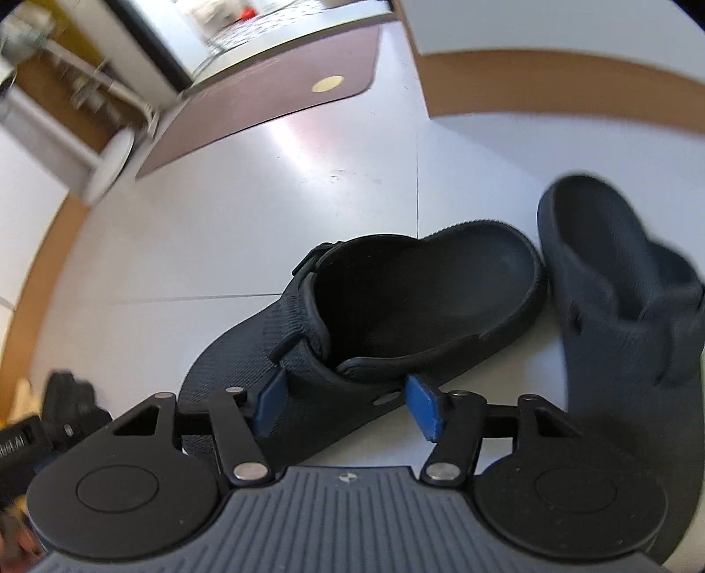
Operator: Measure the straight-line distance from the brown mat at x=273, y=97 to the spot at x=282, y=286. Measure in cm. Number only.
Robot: 42.7
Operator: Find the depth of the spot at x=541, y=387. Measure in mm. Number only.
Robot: 186
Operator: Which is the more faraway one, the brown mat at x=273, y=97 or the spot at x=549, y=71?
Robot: brown mat at x=273, y=97
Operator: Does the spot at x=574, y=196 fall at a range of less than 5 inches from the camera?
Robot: no
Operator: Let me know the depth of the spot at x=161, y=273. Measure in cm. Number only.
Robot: 38.6
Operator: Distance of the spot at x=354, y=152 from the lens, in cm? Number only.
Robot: 35.0
